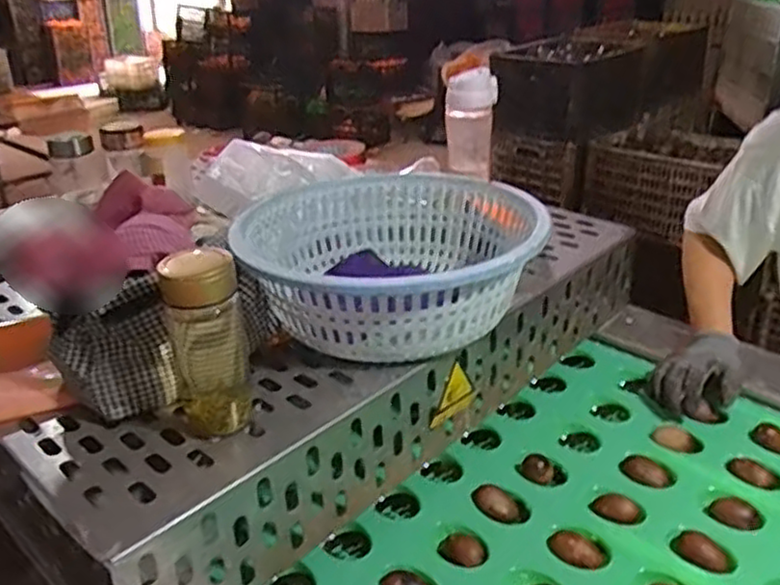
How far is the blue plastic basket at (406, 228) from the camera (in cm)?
91.0
